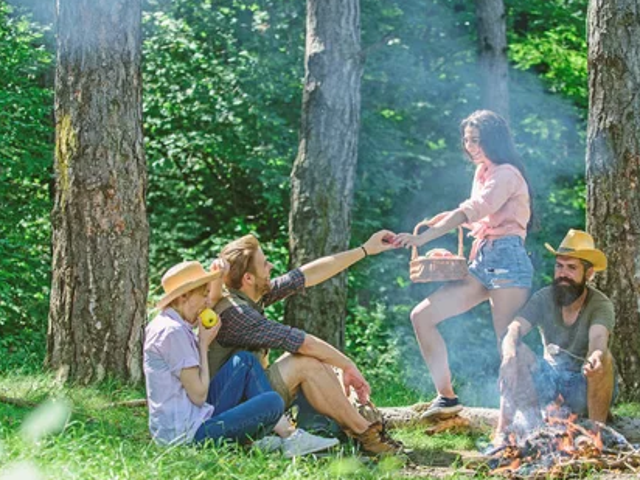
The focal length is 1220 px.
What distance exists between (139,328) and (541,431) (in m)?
3.49

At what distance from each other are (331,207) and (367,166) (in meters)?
4.36

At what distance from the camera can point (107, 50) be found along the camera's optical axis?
9.48 m

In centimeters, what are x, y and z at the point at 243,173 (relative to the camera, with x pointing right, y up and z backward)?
(-102, 89, -1622)

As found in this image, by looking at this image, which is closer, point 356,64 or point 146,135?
point 356,64

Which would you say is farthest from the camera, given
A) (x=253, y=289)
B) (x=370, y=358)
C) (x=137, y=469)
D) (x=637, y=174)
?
(x=370, y=358)

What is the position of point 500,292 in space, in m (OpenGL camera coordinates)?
(1.26, -0.37, -8.41)

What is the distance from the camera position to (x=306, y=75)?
11.7m

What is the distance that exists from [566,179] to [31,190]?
8.67 m

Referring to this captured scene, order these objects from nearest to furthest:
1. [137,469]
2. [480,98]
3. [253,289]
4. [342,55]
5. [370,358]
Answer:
[137,469]
[253,289]
[342,55]
[370,358]
[480,98]

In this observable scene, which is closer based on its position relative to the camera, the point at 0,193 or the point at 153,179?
the point at 0,193

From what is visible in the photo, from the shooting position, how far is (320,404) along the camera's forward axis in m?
7.39

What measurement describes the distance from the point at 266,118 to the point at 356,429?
8174 millimetres

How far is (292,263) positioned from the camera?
1153 centimetres

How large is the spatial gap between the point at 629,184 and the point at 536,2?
11759 mm

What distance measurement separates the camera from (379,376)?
1397cm

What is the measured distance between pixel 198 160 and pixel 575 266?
341 inches

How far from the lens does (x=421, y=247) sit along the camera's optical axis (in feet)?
59.4

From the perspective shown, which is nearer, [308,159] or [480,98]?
[308,159]

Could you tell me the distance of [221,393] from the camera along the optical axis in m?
7.08

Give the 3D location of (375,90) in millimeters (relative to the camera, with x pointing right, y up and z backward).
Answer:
(768, 2073, -16950)

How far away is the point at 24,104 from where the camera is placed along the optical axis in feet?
43.2

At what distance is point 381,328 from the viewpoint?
1553cm
